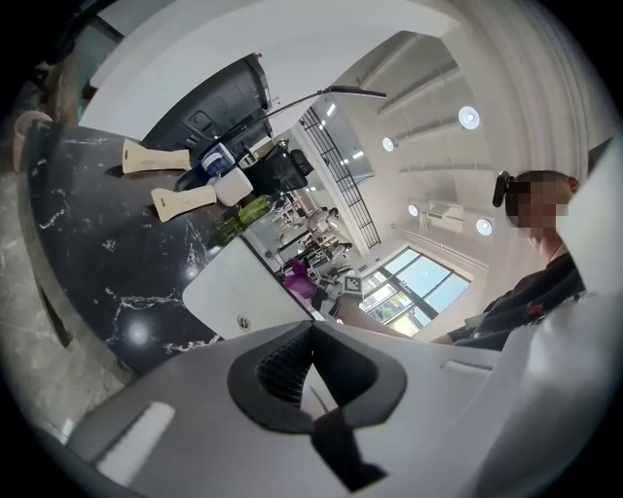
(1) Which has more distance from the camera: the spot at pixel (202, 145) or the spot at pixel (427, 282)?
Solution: the spot at pixel (427, 282)
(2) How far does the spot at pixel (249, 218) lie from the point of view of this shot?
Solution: 44 cm
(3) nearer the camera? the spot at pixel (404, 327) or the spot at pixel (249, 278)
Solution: the spot at pixel (249, 278)
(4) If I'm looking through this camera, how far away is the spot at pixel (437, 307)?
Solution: 338 cm
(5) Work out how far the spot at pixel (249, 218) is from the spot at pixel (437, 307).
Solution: 527 cm
